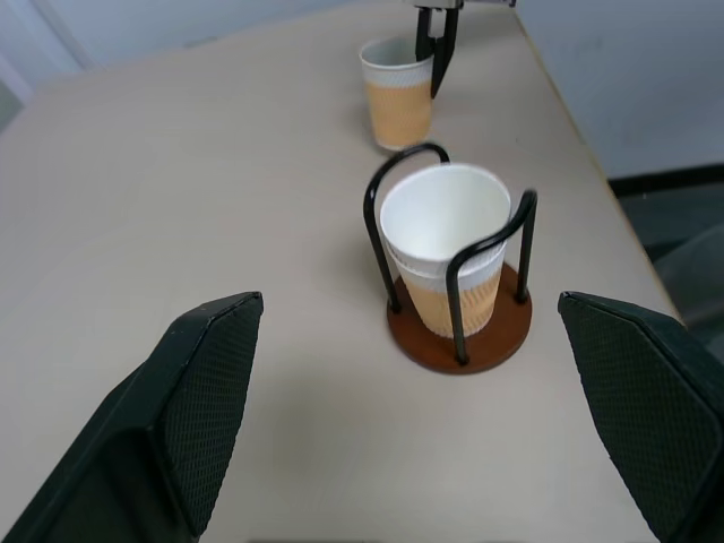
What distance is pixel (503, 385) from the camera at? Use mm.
I'd estimate 291 mm.
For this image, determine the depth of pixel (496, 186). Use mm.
Around 251 mm.
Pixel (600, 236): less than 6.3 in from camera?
no
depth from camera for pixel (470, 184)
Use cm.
Depth: 26.5 cm.
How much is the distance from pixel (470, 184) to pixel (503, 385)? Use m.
0.132 m or so.
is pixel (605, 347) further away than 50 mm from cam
yes
